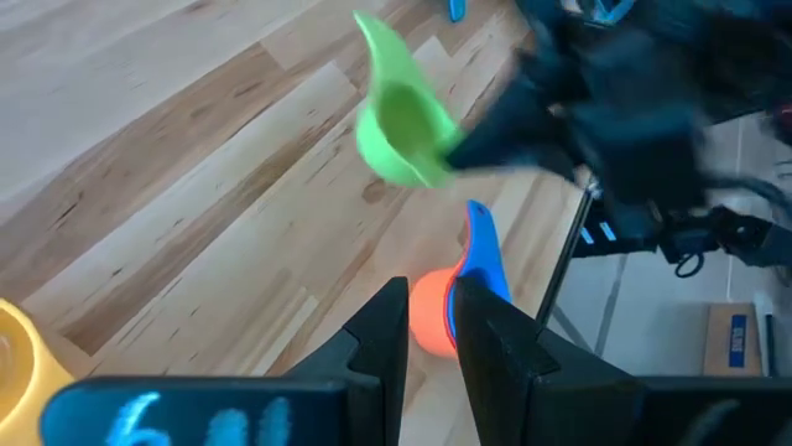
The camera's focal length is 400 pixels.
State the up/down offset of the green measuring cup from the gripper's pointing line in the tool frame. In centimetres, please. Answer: 2.3 cm up.
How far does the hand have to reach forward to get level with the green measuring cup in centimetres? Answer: 16.2 cm.
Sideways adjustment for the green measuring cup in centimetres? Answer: 0.4 cm left.
